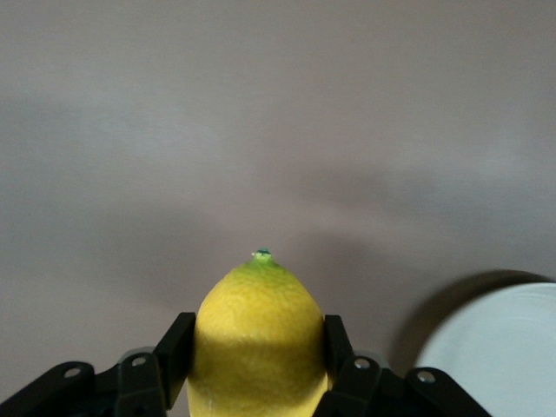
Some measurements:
1. Tell me which of point [172, 54] and the lemon at [258, 339] is more distant from the lens. Tell me briefly.
Farther: point [172, 54]
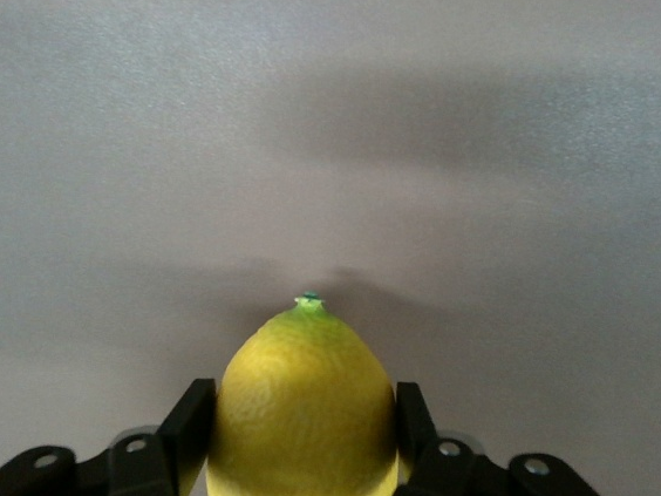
2. Tell me which of the lemon at [302, 415] and point [381, 74] is more distant from the lens. Tell me briefly.
Farther: point [381, 74]
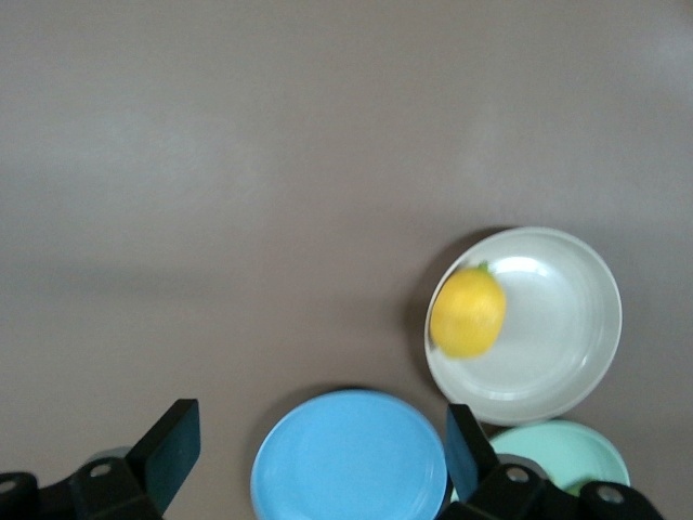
3. Tell me which of point [556, 498] and point [278, 503] is more distant from the lens. Tell me briefly.
Farther: point [278, 503]
